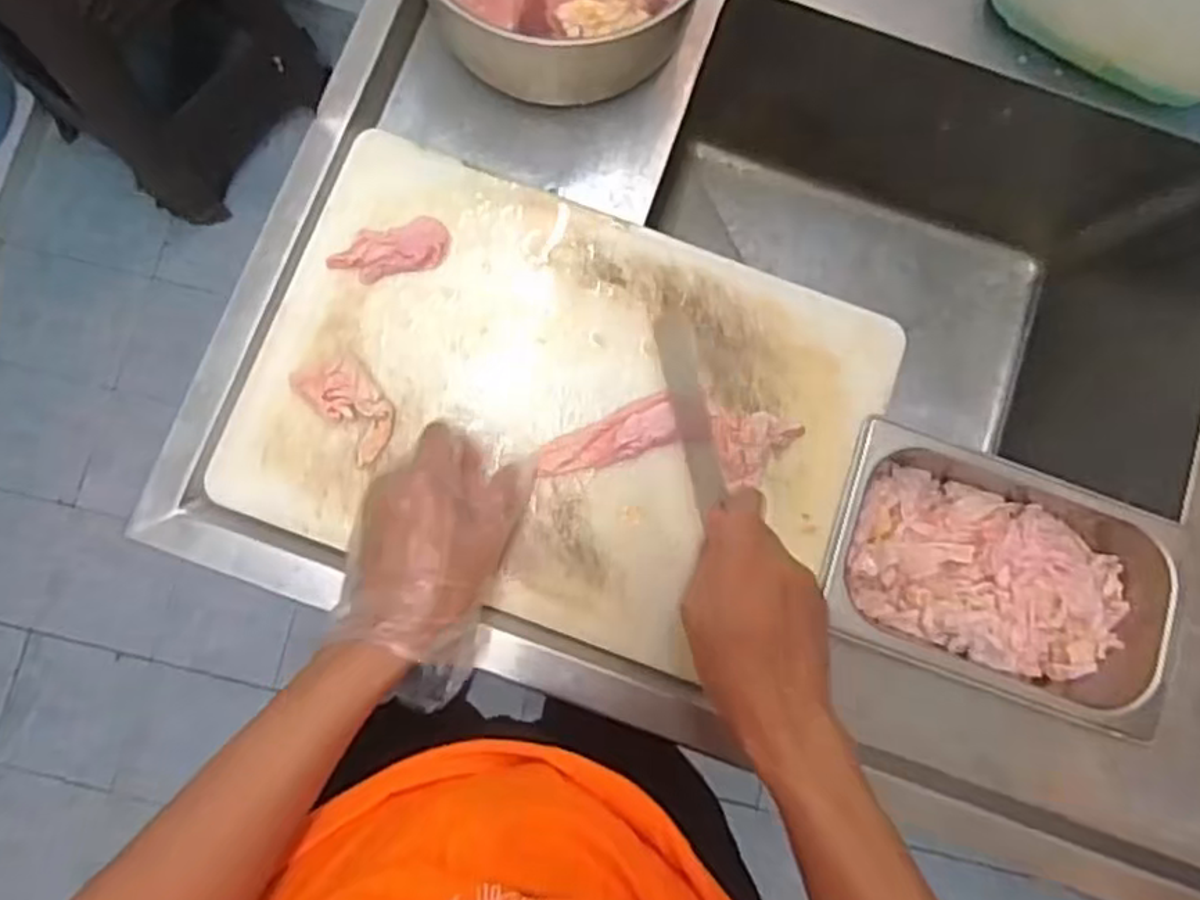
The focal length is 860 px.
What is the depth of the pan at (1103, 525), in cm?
65.2
